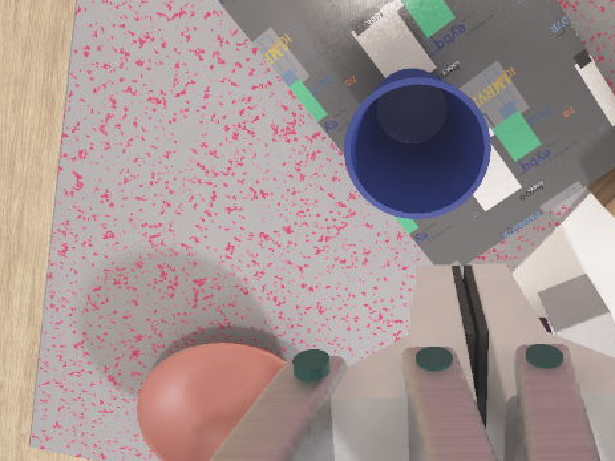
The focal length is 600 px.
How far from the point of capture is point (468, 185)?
0.272 m

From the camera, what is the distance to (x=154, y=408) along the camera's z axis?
46.1 cm

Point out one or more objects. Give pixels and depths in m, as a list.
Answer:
- bowl (201, 400): 0.476 m
- block (582, 316): 0.359 m
- cup (417, 146): 0.343 m
- book (444, 19): 0.320 m

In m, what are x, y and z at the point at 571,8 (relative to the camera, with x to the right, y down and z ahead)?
(0.156, -0.131, 0.327)

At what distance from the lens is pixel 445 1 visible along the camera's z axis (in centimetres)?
31.6

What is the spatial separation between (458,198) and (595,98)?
127 millimetres

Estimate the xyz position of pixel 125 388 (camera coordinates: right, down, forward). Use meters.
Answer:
(-0.134, 0.118, 0.485)

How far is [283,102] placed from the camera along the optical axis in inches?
14.79

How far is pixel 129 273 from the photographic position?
44.1 cm

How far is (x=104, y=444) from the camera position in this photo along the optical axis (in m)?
0.510

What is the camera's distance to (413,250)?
40.6 cm

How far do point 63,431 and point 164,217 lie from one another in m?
0.209

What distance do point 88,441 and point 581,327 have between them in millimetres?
387

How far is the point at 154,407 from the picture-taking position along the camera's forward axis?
461 mm
